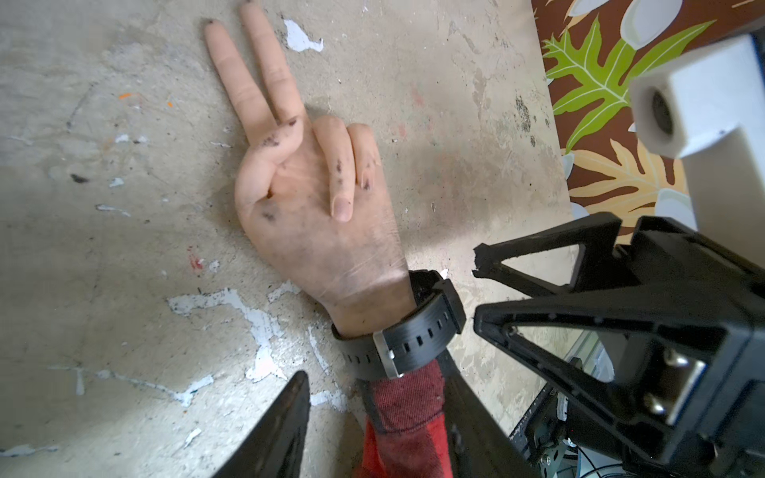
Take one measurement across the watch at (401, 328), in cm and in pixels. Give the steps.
Actual size ≈ 7.0 cm
Endpoints: (348, 366), (456, 291)
Size in the image = √((456 - 348)² + (366 - 291)²) = 131 px
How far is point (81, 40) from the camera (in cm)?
12.2
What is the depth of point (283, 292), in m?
0.166
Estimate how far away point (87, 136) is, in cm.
12.0
